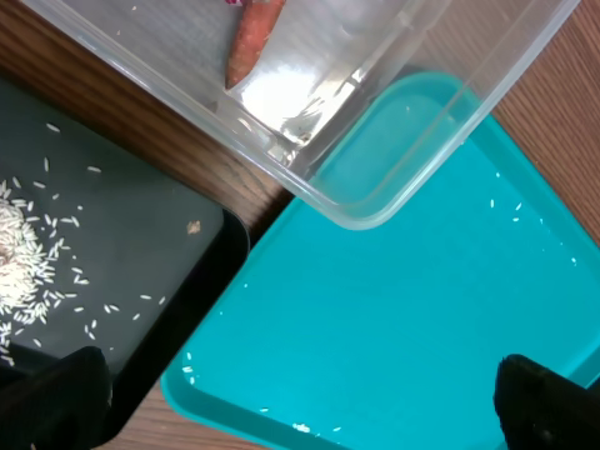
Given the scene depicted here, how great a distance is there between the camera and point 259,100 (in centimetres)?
23.8

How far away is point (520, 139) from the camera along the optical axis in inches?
12.00

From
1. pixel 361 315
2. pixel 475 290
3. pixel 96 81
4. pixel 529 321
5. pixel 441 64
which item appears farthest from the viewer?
pixel 529 321

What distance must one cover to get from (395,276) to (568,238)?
166 millimetres

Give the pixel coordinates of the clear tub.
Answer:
(403, 138)

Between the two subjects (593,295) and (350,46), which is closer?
(350,46)

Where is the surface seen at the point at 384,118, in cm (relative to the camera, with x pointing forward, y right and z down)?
(26.3, 5.5, -6.9)

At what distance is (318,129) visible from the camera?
0.830ft

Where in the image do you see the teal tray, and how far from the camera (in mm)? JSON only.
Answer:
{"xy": [428, 313], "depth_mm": 344}

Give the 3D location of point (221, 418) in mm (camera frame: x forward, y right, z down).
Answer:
(313, -60, 150)

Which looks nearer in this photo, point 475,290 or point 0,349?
point 0,349

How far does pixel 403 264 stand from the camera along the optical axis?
1.037 feet

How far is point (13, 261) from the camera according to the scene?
23.2cm

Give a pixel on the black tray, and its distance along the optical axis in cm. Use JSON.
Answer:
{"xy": [90, 250], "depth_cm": 24.5}

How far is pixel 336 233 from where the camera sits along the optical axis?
0.949ft

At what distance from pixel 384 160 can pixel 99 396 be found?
0.738 feet

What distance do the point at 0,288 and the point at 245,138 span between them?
0.167 metres

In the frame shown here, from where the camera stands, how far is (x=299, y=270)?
0.961ft

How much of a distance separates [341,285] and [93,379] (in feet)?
0.764

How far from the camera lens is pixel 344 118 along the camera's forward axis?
25.3 centimetres
